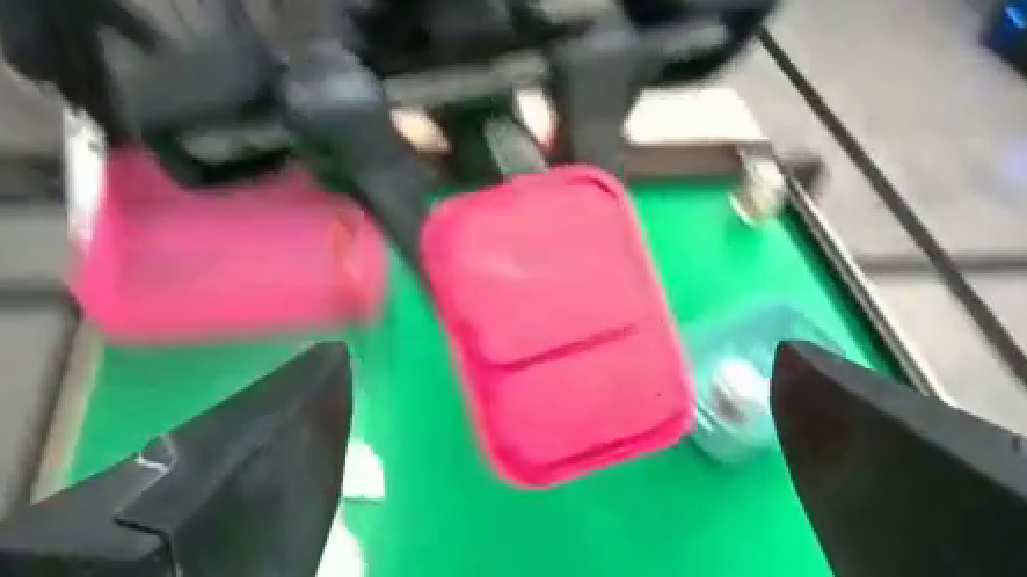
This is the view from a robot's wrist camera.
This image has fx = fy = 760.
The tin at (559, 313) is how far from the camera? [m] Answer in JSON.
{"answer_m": 0.165}

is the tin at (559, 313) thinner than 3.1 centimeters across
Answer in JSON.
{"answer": false}

